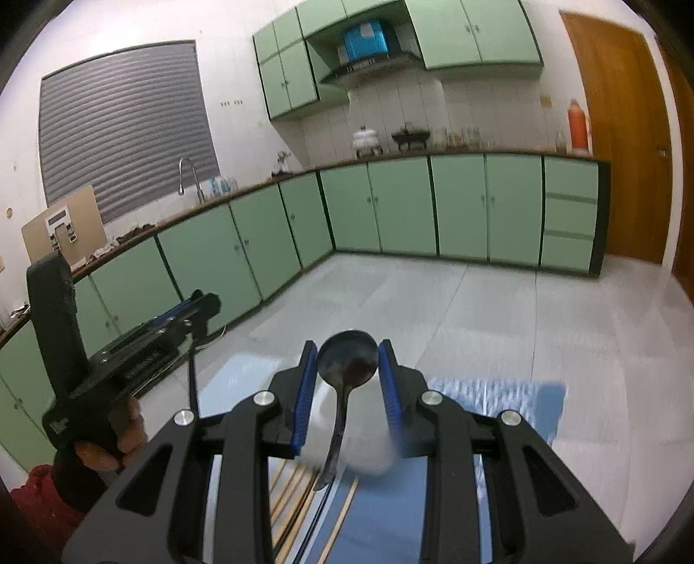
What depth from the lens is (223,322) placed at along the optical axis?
5.014 feet

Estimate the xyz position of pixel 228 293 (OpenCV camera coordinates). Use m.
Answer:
(-0.739, 0.058, 1.530)

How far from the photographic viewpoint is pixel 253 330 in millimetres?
1538

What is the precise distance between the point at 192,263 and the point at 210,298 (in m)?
1.366

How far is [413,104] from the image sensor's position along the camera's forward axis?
1785mm

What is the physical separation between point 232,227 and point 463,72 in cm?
185.9

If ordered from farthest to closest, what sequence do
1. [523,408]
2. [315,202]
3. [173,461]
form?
[315,202] > [523,408] > [173,461]

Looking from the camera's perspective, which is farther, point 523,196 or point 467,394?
point 523,196

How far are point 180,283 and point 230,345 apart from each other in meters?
0.467

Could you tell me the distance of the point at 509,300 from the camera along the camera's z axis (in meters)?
1.283

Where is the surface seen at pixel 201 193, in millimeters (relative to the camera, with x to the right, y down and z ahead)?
(-1071, -659, 1650)

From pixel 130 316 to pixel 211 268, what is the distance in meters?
0.571

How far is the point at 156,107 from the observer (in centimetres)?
127.4

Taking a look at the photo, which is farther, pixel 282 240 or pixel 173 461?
pixel 282 240

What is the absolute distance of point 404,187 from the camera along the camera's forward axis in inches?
67.11

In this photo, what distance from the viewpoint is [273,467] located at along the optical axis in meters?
0.293

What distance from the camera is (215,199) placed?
1400mm

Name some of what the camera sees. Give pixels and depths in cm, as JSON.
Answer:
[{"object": "metal spoon", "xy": [347, 360], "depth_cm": 12.0}]
